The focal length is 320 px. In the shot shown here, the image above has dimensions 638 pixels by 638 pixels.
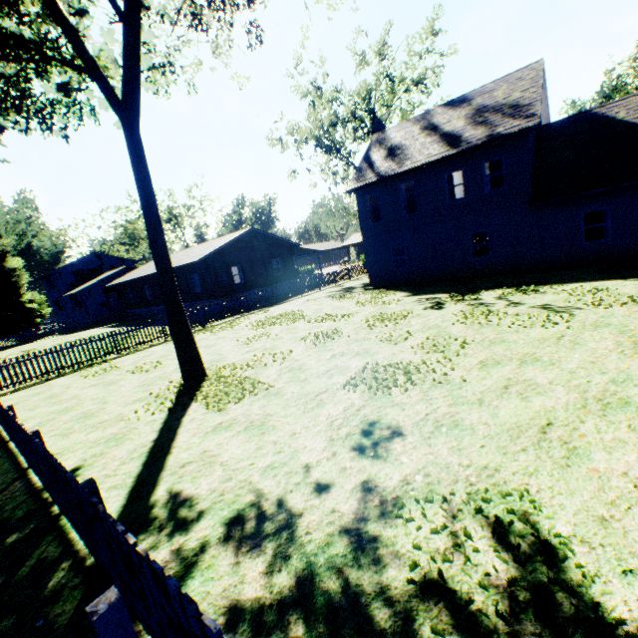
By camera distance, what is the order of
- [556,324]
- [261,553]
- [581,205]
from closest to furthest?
[261,553] → [556,324] → [581,205]

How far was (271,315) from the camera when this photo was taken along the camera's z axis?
19500 millimetres

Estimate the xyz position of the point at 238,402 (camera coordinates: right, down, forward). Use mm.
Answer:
(-1846, 1915, 7340)

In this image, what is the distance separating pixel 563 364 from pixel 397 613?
18.2 feet

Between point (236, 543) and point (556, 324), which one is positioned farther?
point (556, 324)

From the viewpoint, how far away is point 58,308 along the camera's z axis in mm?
50688

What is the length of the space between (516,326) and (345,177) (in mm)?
37598

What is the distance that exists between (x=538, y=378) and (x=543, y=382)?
0.57 ft

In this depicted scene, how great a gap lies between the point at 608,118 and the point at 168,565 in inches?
982

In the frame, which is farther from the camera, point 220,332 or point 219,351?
point 220,332

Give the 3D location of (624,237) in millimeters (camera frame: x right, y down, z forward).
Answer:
(13956, -3711, 14570)

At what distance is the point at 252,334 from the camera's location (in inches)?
585

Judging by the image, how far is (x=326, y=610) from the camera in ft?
8.77

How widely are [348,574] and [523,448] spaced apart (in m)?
2.71

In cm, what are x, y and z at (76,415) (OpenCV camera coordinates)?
(-662, 262, 870)

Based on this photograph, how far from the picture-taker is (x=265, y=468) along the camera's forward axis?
4.74m

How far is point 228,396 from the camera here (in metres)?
7.77

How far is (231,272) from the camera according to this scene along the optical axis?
28266 mm

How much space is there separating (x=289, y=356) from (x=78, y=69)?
9.13m

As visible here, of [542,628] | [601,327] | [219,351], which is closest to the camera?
[542,628]

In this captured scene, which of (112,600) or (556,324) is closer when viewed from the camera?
(112,600)

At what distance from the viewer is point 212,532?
3730 mm

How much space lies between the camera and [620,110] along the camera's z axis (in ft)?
54.0
